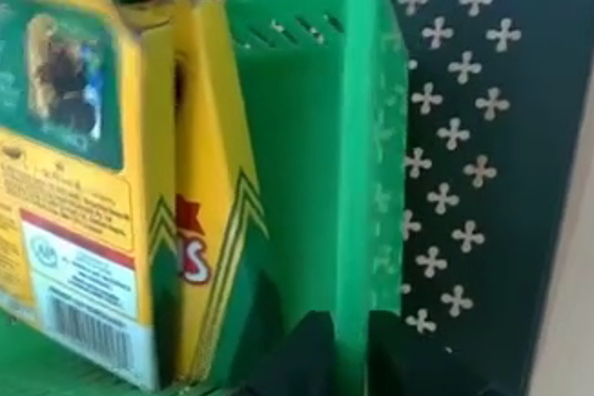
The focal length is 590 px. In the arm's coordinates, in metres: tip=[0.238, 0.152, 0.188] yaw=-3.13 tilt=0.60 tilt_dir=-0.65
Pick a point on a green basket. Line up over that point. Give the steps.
Green basket: at (325, 62)
Spot straight below the gripper: (416, 312)
Error right in the image ≈ -0.024 m
Error up in the image ≈ 0.066 m
Image right, in the arm's axes = (cos(yaw), sin(yaw)) = (cos(-3.13), sin(-3.13)) = (-1.000, -0.012)
Image up, in the arm's axes = (-sin(yaw), cos(yaw)) = (0.012, -1.000)
Move = error right * image right + error up * image up = -0.024 * (-1.000, -0.012) + 0.066 * (0.012, -1.000) = (0.025, -0.066) m
Goal = tip + move = (0.238, 0.152) + (0.025, -0.066) = (0.263, 0.086) m
Distance to move = sqrt(0.025^2 + (-0.066)^2) = 0.071 m
Already lined up (within 0.02 m)? 0.071 >= 0.02, so no
